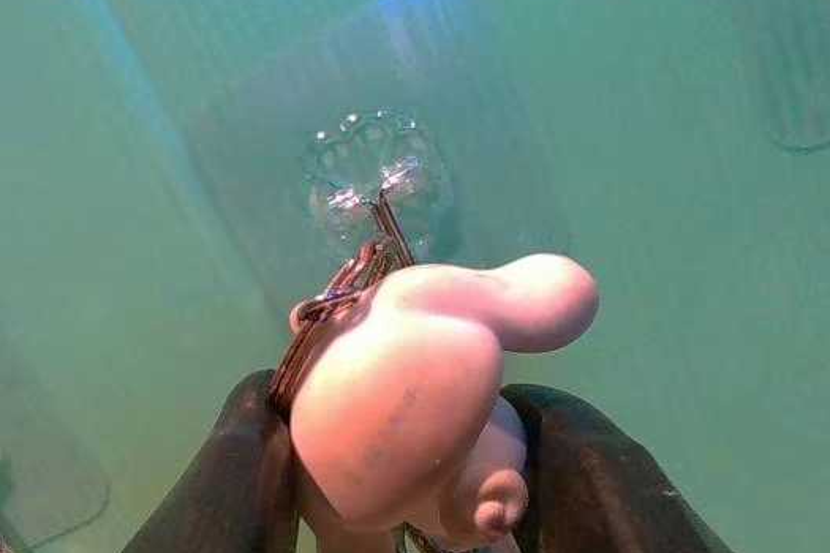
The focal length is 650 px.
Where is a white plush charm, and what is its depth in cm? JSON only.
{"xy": [407, 436], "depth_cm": 7.4}
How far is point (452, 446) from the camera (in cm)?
7.6
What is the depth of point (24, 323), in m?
0.12
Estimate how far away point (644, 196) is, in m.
0.12
